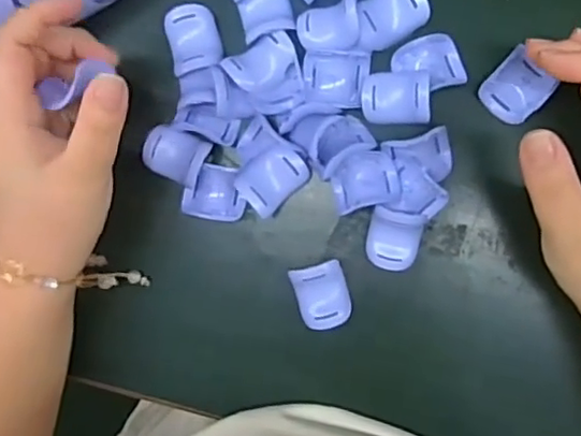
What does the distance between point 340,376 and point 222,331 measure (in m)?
0.075

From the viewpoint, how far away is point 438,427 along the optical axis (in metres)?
0.381

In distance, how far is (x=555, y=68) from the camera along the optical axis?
296mm

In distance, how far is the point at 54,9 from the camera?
0.326m

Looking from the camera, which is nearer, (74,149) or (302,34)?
(74,149)

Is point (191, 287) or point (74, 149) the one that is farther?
point (191, 287)

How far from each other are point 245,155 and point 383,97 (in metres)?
0.087

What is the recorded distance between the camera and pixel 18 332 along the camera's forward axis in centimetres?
34.1

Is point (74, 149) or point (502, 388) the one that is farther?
point (502, 388)

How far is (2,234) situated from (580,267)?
0.283 metres

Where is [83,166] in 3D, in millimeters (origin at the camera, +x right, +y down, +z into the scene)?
(-99, -24, 318)

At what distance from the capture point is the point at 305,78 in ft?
1.227

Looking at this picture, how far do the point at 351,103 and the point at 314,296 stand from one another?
111mm

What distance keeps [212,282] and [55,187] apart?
11.5 centimetres

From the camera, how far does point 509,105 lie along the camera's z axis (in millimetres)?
366

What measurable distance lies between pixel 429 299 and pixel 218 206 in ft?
0.438

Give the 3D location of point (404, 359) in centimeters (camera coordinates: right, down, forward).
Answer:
(6.7, 8.2, 38.7)

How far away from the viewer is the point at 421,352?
385mm

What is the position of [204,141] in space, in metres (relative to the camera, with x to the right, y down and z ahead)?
(-0.050, -0.044, 0.384)

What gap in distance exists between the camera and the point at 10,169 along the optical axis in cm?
32.6

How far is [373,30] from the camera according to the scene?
0.365m
